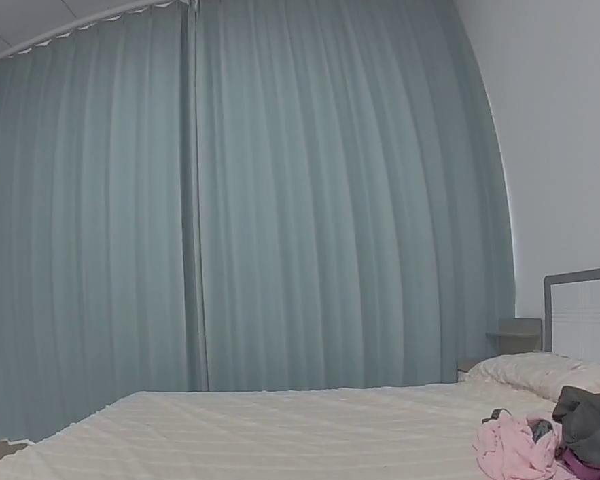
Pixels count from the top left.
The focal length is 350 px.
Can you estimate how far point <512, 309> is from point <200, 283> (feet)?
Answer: Around 5.6 feet
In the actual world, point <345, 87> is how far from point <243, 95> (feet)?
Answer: Around 1.9 feet
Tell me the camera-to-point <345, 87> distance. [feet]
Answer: Around 6.7 feet
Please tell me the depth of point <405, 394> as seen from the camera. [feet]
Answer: Around 4.0 feet
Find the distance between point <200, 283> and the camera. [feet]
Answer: Around 5.7 feet
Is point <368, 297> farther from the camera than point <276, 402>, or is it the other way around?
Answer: Point <368, 297>
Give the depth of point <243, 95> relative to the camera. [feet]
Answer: Around 6.6 feet
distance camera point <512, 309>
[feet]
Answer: Around 6.1 feet
